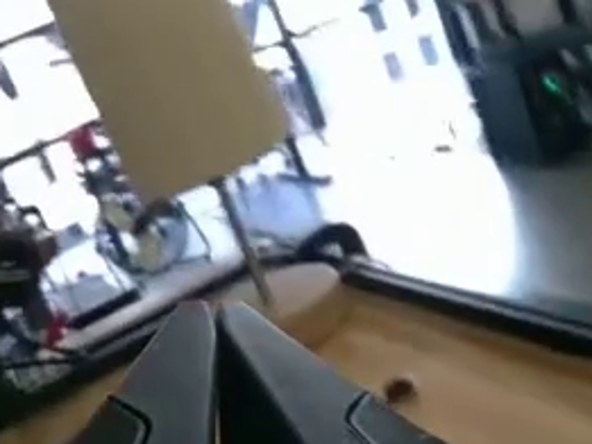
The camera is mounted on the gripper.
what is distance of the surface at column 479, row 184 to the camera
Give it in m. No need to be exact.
Approximately 3.78 m
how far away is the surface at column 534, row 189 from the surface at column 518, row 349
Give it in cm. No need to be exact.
Approximately 304 cm
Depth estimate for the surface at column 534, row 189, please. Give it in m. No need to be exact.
Approximately 3.45 m
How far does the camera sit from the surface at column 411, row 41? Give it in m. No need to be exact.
Approximately 4.65 m
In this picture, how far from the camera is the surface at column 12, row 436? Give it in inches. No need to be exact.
Approximately 27 in
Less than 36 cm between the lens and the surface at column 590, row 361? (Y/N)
N
